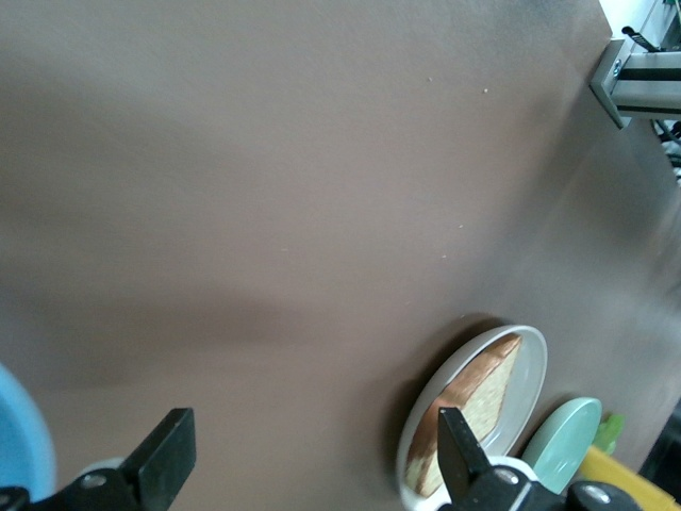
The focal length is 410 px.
Input: How much farther forward along the tool axis is the slice @ column 476, row 391 than the fingertips? Report lengths in cm. Digits only.
Output: 14.9
Input: Work out where to send the fingers, relative to themselves, to reach the blue plate @ column 27, row 460. Report lengths in cm. Digits only. Count right and down and forward as positive.
Output: -11.0, 1.3, -1.1
Input: does the gripper's pointing line pass within 5 cm of the slice @ column 476, row 391
Reply YES or NO.
Output: NO
